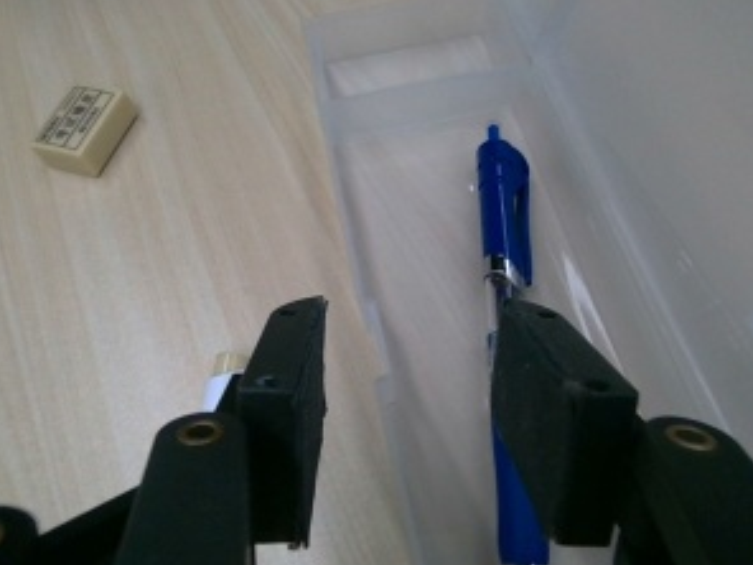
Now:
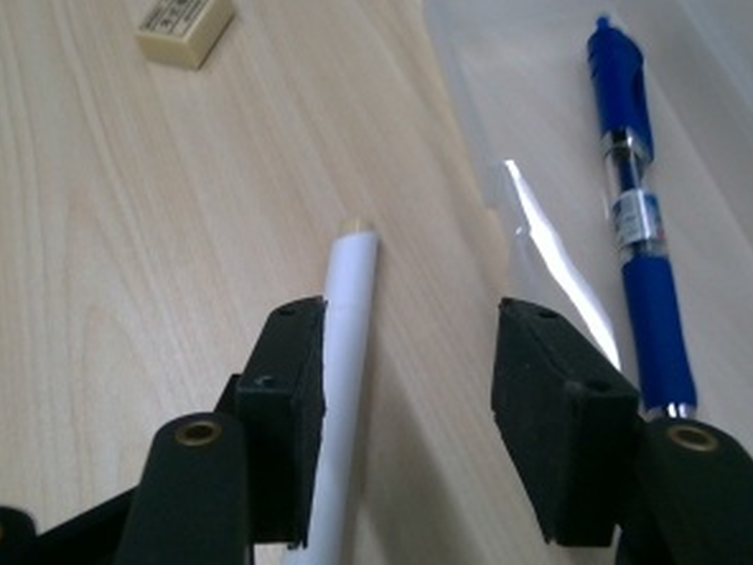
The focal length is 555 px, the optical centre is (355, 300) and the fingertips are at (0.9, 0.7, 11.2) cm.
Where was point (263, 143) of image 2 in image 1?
[154, 259]
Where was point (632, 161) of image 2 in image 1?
[508, 291]
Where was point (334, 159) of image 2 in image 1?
[222, 276]
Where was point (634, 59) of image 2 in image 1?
[521, 173]
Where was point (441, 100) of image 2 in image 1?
[331, 208]
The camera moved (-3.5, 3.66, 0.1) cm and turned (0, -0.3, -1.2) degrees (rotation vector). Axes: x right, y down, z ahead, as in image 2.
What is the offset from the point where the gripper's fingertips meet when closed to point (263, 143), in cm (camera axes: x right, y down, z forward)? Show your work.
Match in image 1: (154, 259)
Lens distortion: small
Corrected for the turn = (154, 259) rotated by (0, 0.3, 1.2) degrees = (158, 255)
Shift in y = 255 - 143 = 112 px
Pixels from centre = 255 - 300 = -45 px
Depth = (focal length * move down - pixels from centre * move ahead) / shift = (555 * 3.66 - (-45) * 0.1) / 112 = (2031.3 - (-4.5)) / 112 = 2035.8 / 112 = 18.2 cm
Right of the camera = (x - centre x) * depth / focal length = (263 - 355) * 18.2 / 555 = -3.0 cm
Down from the camera = (y - centre y) * depth / focal length = (143 - 300) * 18.2 / 555 = -5.1 cm
From the fingertips = (right, down, depth) - fingertips = (-3.0, -5.1, 18.2) - (0.9, 0.7, 11.2) = (-3.9, -5.8, 7.0) cm
If I closed now, would that point be between the fingertips? no
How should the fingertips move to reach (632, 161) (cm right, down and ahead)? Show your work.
Match in image 1: (508, 291)
Lens distortion: small
Corrected for the turn = (508, 291) rotated by (0, 0.3, 1.2) degrees = (511, 294)
Shift in y = 294 - 161 = 133 px
Pixels from centre = 294 - 300 = -6 px
Depth = (focal length * move down - pixels from centre * move ahead) / shift = (555 * 3.66 - (-6) * 0.1) / 133 = (2031.3 - (-0.6)) / 133 = 2031.9 / 133 = 15.3 cm
Right of the camera = (x - centre x) * depth / focal length = (632 - 355) * 15.3 / 555 = 7.6 cm
Down from the camera = (y - centre y) * depth / focal length = (161 - 300) * 15.3 / 555 = -3.8 cm
From the fingertips = (right, down, depth) - fingertips = (7.6, -3.8, 15.3) - (0.9, 0.7, 11.2) = (6.7, -4.5, 4.1) cm
If I closed now, would that point be between the fingertips? no
